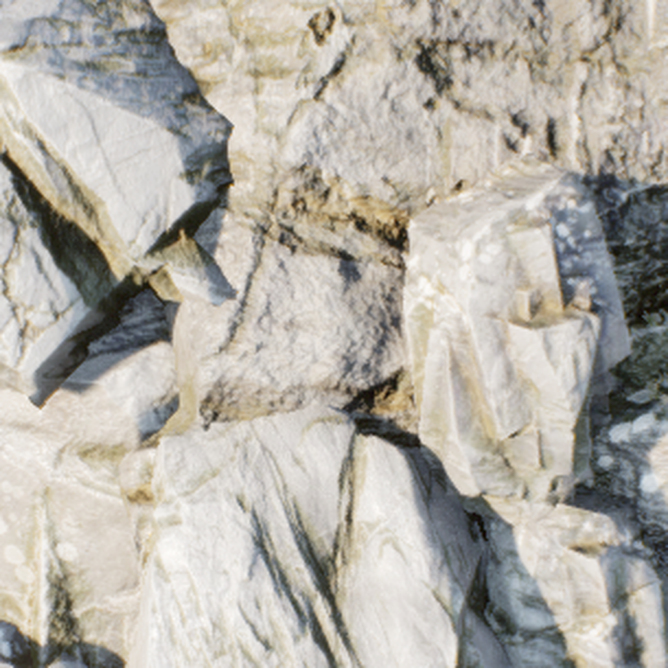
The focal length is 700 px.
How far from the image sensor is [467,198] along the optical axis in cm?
986

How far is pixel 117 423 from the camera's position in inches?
410

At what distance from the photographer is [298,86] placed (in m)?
9.99

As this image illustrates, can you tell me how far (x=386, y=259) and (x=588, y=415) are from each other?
336 cm

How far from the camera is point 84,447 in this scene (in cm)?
1043

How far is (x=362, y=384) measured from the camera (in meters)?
10.0

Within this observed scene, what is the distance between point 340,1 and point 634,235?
4927 mm

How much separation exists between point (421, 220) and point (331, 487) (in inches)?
150

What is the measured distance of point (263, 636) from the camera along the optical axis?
29.4ft

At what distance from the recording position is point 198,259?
33.1 ft

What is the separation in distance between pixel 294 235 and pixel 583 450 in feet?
15.8

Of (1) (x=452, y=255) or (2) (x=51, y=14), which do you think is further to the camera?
(2) (x=51, y=14)

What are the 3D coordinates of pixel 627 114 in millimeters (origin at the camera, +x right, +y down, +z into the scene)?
(3701, -2689, 10156)

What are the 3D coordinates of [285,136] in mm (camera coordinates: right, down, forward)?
(-710, -2542, 9955)

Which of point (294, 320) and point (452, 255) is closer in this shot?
point (452, 255)

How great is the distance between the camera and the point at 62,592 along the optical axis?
10408 mm

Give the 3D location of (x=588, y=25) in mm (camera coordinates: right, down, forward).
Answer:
(3118, -3758, 10083)

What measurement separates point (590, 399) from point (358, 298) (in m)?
3.29

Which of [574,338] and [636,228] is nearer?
[574,338]

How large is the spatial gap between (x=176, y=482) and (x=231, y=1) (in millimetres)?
6727

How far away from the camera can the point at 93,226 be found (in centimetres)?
998
